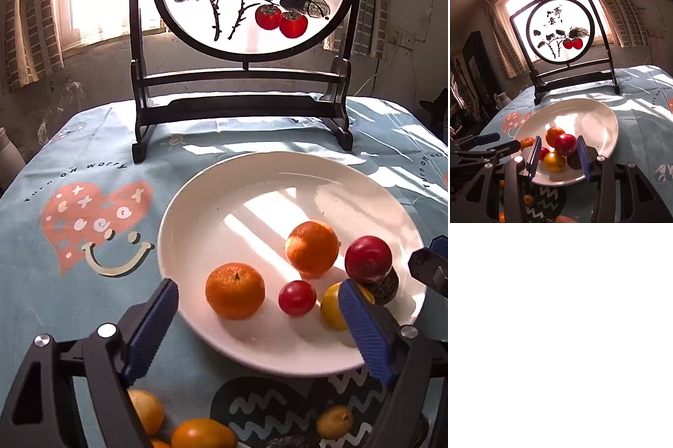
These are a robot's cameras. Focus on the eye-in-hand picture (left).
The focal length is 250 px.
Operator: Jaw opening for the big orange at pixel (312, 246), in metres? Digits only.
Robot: 0.044
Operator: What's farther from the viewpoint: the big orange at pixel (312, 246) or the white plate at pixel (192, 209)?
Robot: white plate
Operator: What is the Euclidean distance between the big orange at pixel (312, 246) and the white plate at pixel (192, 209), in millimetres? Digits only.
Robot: 127
